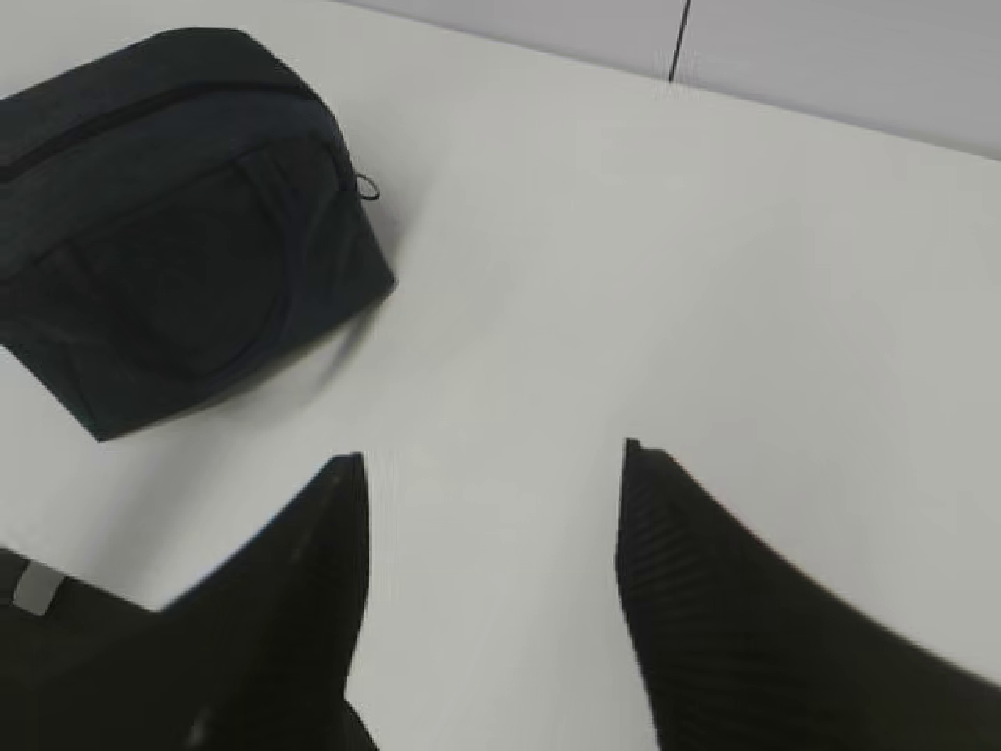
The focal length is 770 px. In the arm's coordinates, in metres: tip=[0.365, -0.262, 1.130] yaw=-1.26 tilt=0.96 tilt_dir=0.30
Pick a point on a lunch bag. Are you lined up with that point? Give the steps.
Lunch bag: at (174, 219)
Spot straight below the gripper: (477, 721)
Error right in the image ≈ -0.161 m
Error up in the image ≈ 0.230 m
Image right, in the arm's axes = (cos(yaw), sin(yaw)) = (cos(-1.26), sin(-1.26)) = (0.306, -0.952)
Image up, in the arm's axes = (-sin(yaw), cos(yaw)) = (0.952, 0.306)
Move = error right · image right + error up · image up = -0.161 · (0.306, -0.952) + 0.230 · (0.952, 0.306) = (0.170, 0.224) m
Target = tip + move = (0.365, -0.262) + (0.170, 0.224) = (0.535, -0.038) m
Distance to move = √(0.170² + 0.224²) = 0.281 m
Lined up (within 0.02 m)? 0.281 ≥ 0.02, so no
